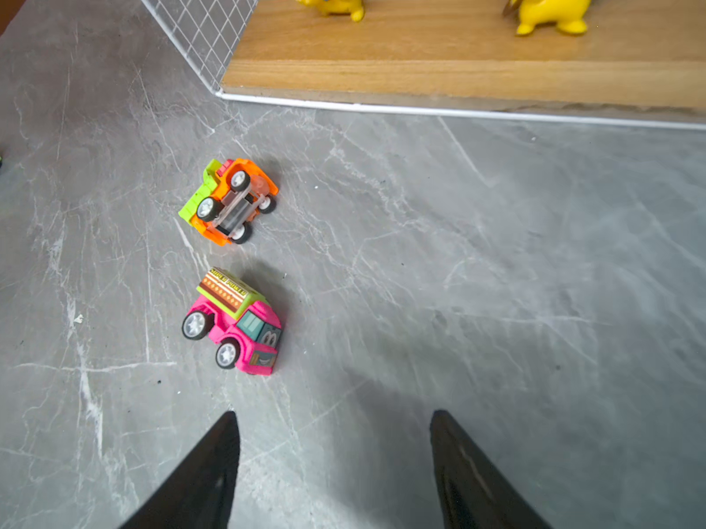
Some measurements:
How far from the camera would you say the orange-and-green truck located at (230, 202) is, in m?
About 0.159 metres.

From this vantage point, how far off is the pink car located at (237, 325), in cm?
That's 13.3 centimetres.

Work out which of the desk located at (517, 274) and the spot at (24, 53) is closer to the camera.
The desk located at (517, 274) is in front.

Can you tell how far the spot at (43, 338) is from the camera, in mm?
I'd say 195 millimetres.

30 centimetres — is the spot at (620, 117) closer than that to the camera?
yes

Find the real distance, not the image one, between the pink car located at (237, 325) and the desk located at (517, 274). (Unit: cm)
Straight line: 12.8 centimetres.

